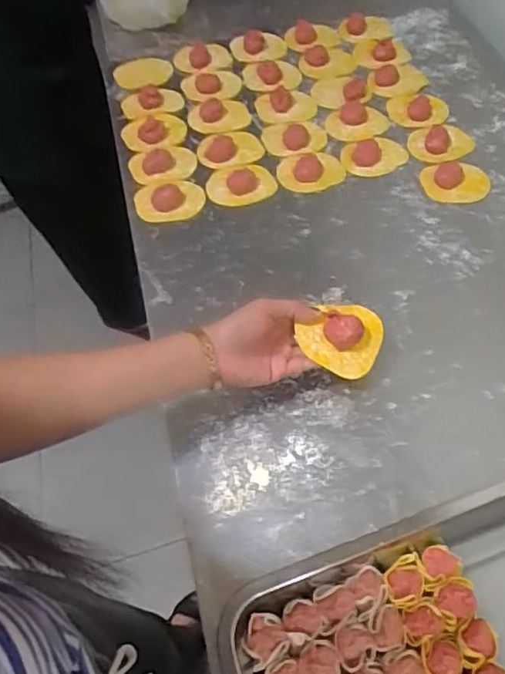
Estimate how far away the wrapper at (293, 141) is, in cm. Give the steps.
Edges: (261, 141), (326, 134)
True size ≈ 9.2 cm
Size in the image = √((326 - 261)² + (141 - 134)²) = 65 px
Focal length ≈ 580 px
Distance = focal length · true size / size in the image = 580 · 9.2 / 65 = 82.1 cm
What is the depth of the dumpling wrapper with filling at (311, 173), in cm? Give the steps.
Edges: (276, 177), (345, 170)
True size ≈ 9.3 cm
Size in the image = √((345 - 276)² + (177 - 170)²) = 69 px
Distance = focal length · true size / size in the image = 580 · 9.3 / 69 = 78.2 cm
